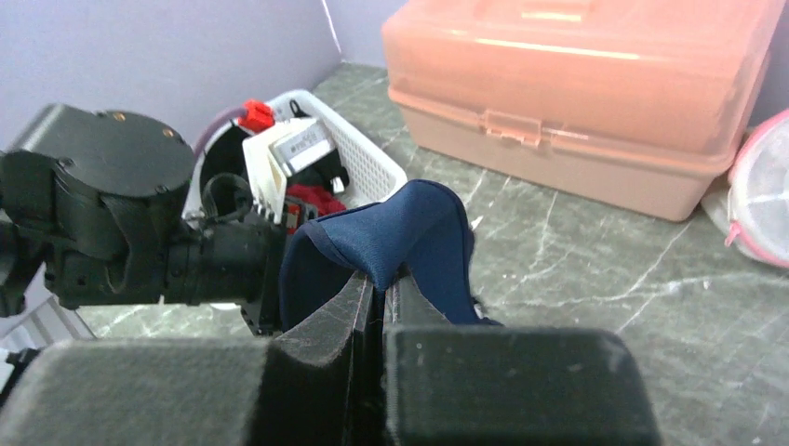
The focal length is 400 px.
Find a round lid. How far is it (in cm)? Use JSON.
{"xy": [760, 171], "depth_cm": 36.5}
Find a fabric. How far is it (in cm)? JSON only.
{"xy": [409, 229], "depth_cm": 12.8}
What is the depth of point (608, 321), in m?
0.42
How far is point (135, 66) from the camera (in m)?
0.62
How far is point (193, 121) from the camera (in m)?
0.72
